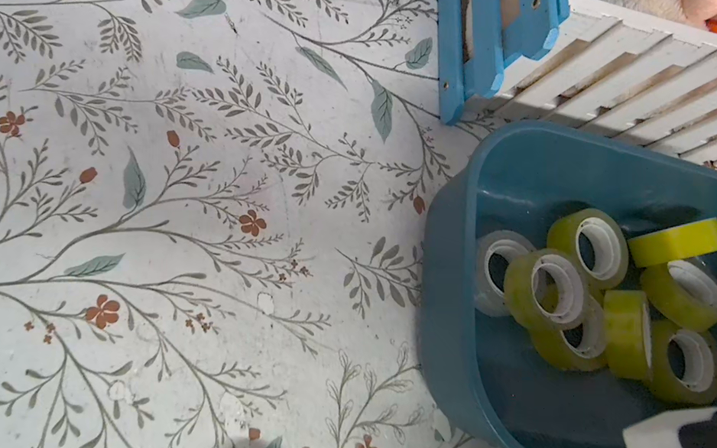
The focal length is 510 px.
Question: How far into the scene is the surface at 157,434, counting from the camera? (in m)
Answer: 0.240 m.

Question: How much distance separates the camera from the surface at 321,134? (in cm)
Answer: The depth is 31.3 cm.

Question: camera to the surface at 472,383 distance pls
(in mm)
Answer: About 244 mm from the camera.

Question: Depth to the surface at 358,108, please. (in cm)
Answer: That's 33.0 cm.

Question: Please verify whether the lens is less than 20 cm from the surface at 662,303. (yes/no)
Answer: no

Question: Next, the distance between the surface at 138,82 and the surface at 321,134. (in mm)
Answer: Just about 110 mm.

